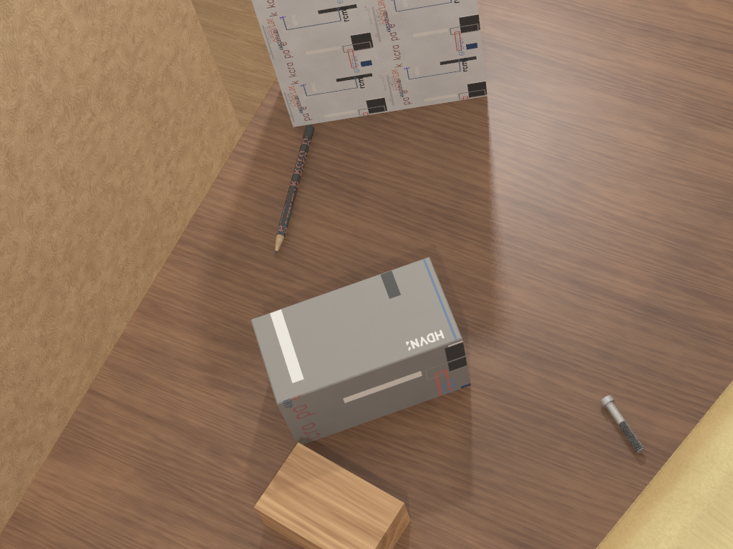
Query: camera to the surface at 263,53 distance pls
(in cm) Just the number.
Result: 222.9
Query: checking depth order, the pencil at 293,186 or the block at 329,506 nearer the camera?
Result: block
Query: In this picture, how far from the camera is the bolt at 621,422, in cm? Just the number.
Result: 89.3
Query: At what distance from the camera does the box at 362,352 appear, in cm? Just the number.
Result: 87.0
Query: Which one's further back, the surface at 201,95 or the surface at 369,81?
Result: surface at 201,95
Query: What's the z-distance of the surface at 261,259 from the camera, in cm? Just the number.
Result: 100.4
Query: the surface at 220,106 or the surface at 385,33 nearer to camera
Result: surface at 385,33
